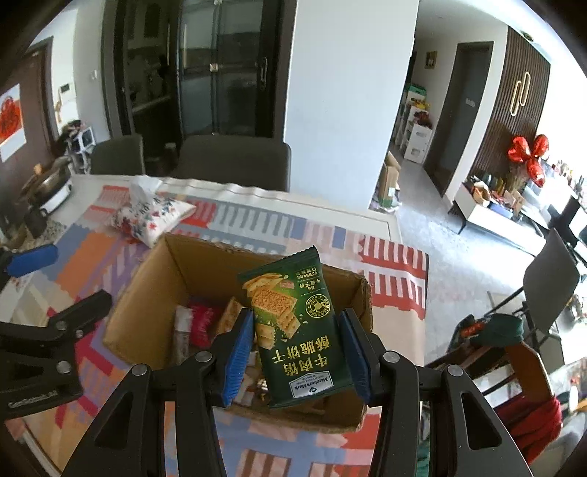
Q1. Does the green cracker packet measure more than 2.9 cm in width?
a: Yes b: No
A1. a

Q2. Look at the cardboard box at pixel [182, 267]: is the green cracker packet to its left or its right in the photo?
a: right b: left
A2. a

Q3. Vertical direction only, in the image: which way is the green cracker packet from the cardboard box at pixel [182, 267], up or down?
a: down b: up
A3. a

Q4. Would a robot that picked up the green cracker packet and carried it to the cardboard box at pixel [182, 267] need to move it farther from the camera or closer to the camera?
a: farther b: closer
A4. a

